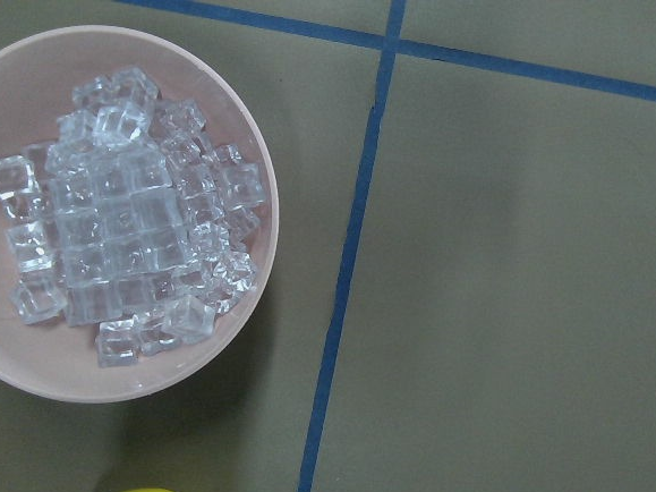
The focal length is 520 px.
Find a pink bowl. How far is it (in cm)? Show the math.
Pixel: (19, 87)
Opposite edges: (122, 28), (122, 399)
Size in the image = 399 − 28 = 371 px
True size ≈ 19.7 cm
Distance from the camera = focal length × true size / size in the image = 520 × 19.7 / 371 = 27.6 cm
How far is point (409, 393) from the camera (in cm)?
37.4
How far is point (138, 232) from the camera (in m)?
0.317
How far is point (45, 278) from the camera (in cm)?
32.7
